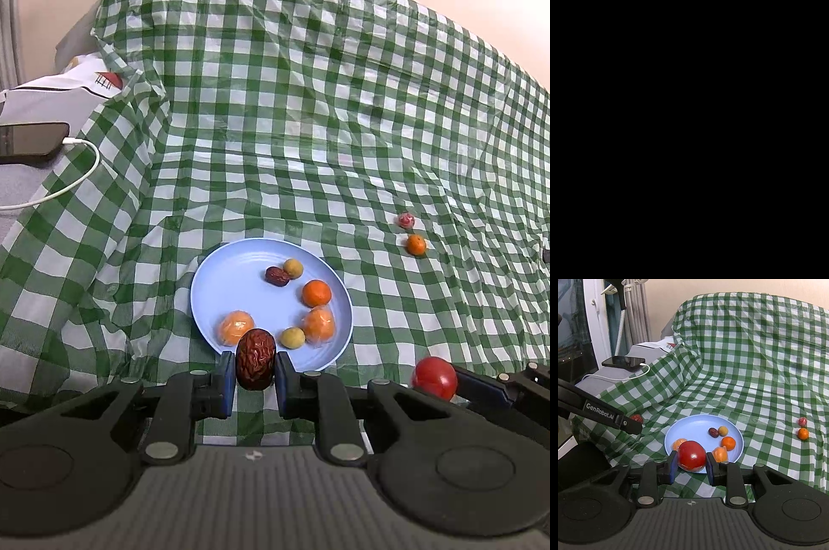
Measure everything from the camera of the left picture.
[INFO] depth at the pinkish fruit at pixel <406, 219>: 55 centimeters
[INFO] nearest to cam (the black phone at pixel <8, 143>|the spot at <179, 131>): the black phone at pixel <8, 143>
[INFO] camera proximity the green-and-white checked cloth at pixel <350, 126> vs the red fruit at pixel <434, 377>: the red fruit
[INFO] camera depth of the spot at <79, 349>: 22 centimeters
[INFO] the wrinkled dark red date at pixel <256, 359> camera range: 14 centimeters
